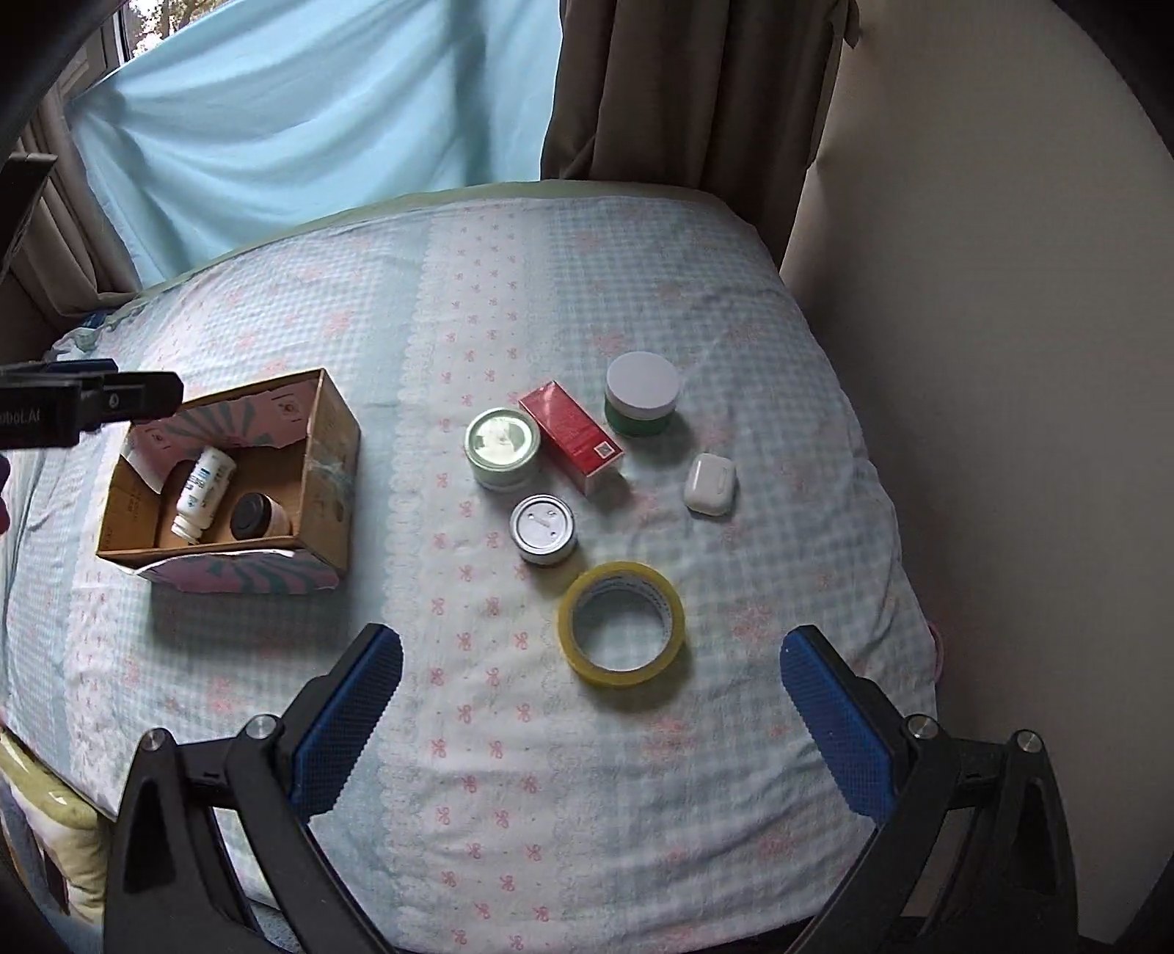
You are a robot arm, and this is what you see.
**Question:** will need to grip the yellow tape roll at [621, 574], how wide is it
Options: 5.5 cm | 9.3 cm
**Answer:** 9.3 cm

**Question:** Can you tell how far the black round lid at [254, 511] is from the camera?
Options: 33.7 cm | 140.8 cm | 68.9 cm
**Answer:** 33.7 cm

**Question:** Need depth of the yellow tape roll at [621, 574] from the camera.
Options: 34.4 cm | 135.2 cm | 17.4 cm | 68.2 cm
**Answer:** 34.4 cm

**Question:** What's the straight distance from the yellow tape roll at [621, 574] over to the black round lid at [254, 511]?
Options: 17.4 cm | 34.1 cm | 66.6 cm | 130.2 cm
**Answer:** 34.1 cm

